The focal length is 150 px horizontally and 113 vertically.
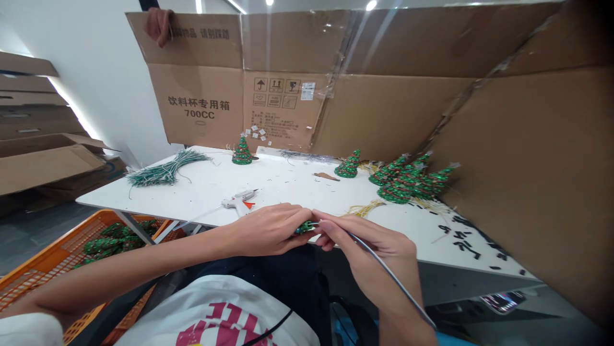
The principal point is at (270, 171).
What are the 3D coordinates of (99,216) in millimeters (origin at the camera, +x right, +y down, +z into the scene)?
(-1011, 353, 886)

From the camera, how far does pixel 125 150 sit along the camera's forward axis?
154.5cm

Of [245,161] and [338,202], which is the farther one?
[245,161]

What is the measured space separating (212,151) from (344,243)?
0.826 m

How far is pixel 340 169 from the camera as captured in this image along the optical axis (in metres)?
0.707

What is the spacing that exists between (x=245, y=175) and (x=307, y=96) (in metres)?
0.525

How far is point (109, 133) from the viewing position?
1477 millimetres

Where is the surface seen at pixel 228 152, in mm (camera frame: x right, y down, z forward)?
(-238, -147, 859)

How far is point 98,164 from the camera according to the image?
1.051 meters

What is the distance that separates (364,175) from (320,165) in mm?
216

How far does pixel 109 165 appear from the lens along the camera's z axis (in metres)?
1.342

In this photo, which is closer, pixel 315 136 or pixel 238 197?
pixel 238 197

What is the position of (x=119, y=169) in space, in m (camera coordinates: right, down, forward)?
(-1.506, -0.035, 1.489)

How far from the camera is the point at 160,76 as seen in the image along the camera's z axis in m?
0.713

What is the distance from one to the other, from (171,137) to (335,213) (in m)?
1.022

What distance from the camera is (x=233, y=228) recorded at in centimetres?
22.4

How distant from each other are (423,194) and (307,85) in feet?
2.410

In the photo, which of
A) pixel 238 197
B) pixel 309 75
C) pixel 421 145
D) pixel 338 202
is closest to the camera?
pixel 238 197

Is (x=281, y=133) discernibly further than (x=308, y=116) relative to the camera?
Yes

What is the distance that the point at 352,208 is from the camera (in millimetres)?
492

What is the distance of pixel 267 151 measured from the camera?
92.4cm

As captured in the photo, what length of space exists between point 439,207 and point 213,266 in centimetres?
80.5

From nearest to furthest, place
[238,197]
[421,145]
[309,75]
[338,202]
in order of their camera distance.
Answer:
[238,197] → [338,202] → [309,75] → [421,145]
